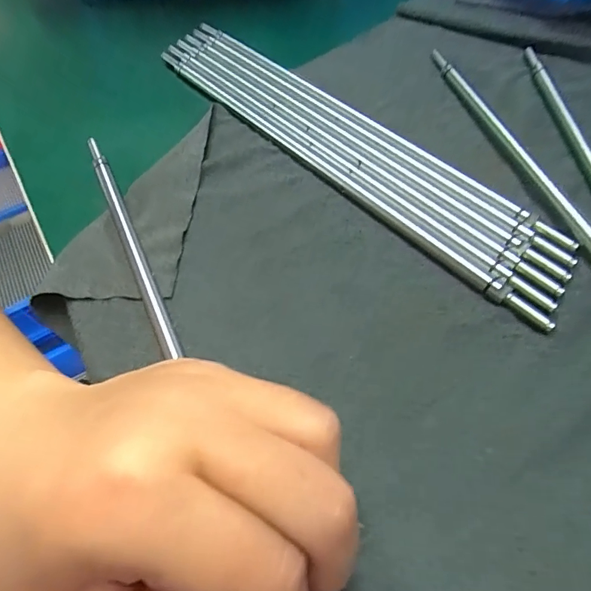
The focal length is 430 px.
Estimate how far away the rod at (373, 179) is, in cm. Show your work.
Opposite edges: (171, 44), (563, 293)
Physical span ≈ 24.0 cm
Apparent span = √((563 - 171)² + (293 - 44)²) = 464 px
Distance from the camera = focal length × physical span / apparent span = 430 × 24.0 / 464 = 22.2 cm
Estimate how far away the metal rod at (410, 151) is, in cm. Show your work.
Opposite edges: (198, 26), (590, 233)
Physical span ≈ 24.3 cm
Apparent span = √((590 - 198)² + (233 - 26)²) = 443 px
Distance from the camera = focal length × physical span / apparent span = 430 × 24.3 / 443 = 23.6 cm
